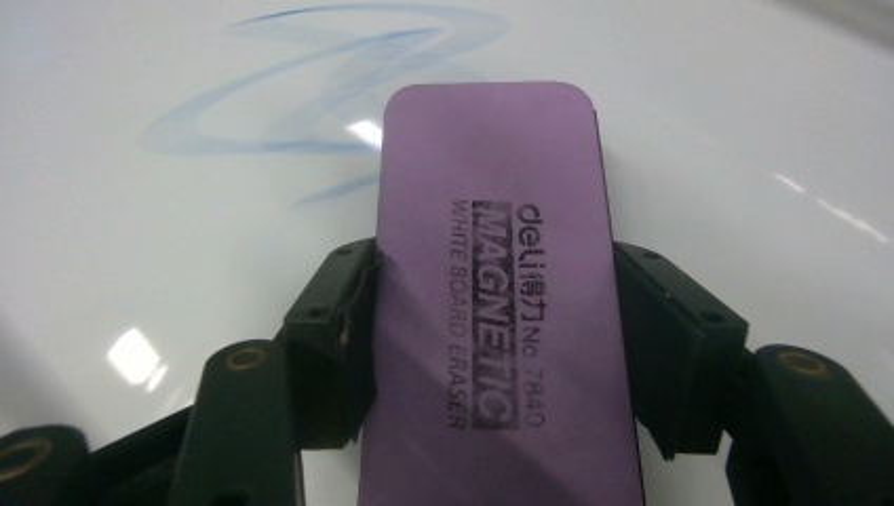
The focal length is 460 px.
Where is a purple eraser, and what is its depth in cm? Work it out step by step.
Position in the image: (498, 426)
Edges: (378, 294), (614, 294)
Size in the image = 614 - 378 = 236 px
Physical size ≈ 4.4 cm
Distance = focal length * physical size / size in the image = 460 * 4.4 / 236 = 8.6 cm
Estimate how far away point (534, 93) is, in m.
0.100
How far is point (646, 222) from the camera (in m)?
0.130
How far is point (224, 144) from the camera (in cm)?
14.3
